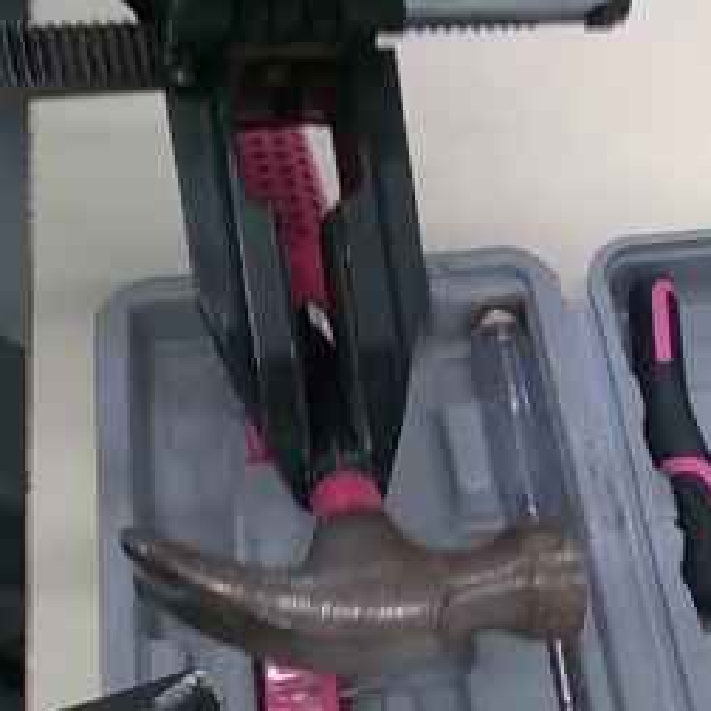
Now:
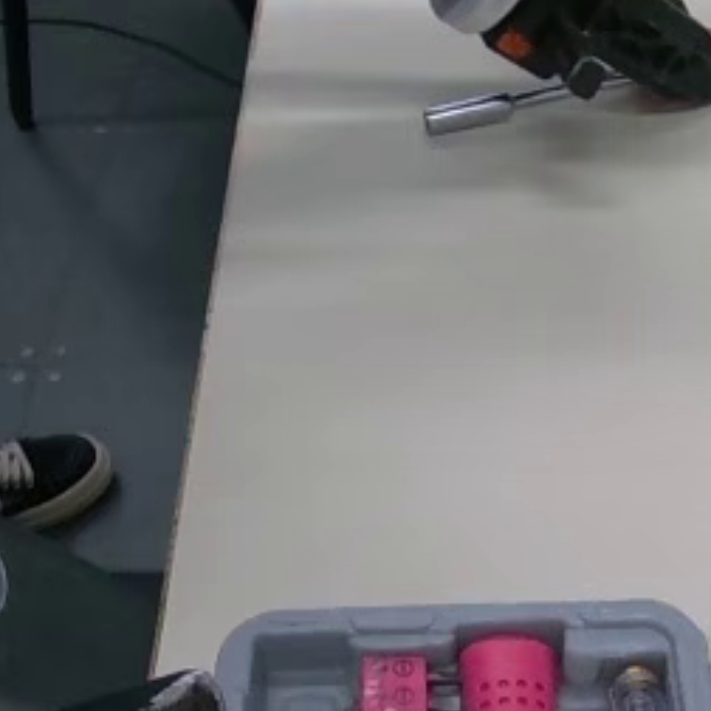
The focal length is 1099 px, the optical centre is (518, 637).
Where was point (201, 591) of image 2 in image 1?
[66, 280]
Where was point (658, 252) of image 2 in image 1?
out of view
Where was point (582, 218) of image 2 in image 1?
out of view
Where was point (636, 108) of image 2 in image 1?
out of view
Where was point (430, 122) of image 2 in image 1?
out of view
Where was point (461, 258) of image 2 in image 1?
out of view
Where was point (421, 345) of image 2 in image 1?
hidden
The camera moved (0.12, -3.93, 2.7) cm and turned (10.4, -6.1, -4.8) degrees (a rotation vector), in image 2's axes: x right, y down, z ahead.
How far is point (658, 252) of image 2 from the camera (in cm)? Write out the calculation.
Same point in image 1: out of view, so can't triangulate
Depth ≈ 37.7 cm
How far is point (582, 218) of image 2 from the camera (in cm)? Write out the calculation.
Same point in image 1: out of view, so can't triangulate
Depth ≈ 38.7 cm
